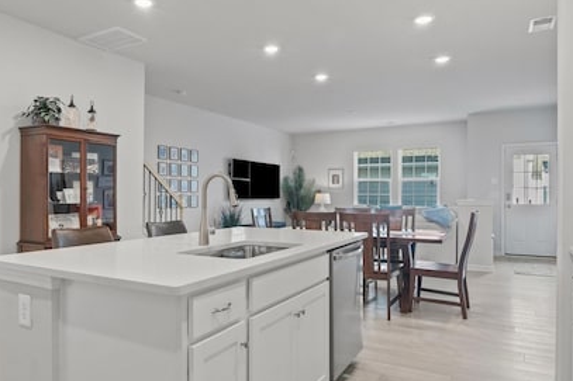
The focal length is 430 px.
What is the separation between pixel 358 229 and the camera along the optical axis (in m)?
4.23

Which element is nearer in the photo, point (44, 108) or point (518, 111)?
point (44, 108)

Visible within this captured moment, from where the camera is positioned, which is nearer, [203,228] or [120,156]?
[203,228]

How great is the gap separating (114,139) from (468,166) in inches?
261

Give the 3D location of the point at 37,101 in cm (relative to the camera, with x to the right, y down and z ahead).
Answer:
(-215, -77, 354)

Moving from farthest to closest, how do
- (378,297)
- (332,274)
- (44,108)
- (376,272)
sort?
(378,297), (376,272), (44,108), (332,274)

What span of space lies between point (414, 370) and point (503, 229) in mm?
6157

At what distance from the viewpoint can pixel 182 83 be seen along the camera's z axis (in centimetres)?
579

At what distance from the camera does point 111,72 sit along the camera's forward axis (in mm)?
4473

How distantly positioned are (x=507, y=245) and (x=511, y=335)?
5.00 metres

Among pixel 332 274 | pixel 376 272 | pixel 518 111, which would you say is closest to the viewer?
pixel 332 274

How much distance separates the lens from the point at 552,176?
7.99 m

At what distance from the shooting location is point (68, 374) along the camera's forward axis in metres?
1.52

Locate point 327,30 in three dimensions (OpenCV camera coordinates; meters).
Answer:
(0.36, -1.48, 4.06)

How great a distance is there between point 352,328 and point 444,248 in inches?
116

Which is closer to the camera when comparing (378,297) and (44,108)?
(44,108)

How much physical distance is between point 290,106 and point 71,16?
14.3 feet

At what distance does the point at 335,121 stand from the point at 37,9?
645 cm

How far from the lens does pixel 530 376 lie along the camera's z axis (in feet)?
9.50

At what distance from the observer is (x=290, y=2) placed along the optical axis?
11.3 feet

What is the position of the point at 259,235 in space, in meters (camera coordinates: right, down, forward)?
(-0.18, 0.30, 2.84)

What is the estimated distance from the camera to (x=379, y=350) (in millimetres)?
3267

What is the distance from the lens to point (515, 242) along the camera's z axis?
820 cm
